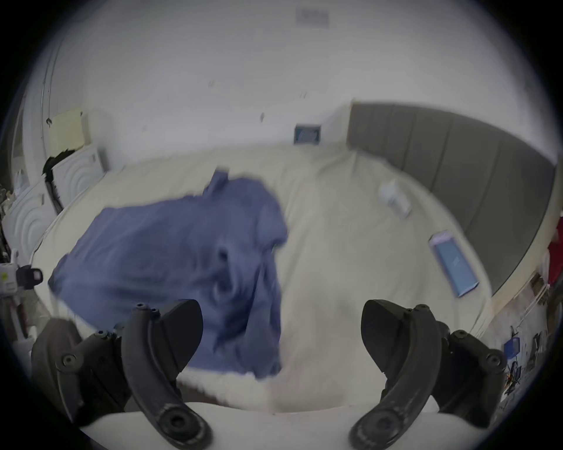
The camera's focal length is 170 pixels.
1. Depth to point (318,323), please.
approx. 18.9 centimetres
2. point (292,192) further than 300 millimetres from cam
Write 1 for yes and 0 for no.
1
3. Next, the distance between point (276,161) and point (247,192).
approx. 29.2 centimetres
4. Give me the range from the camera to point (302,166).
approx. 54.9 centimetres
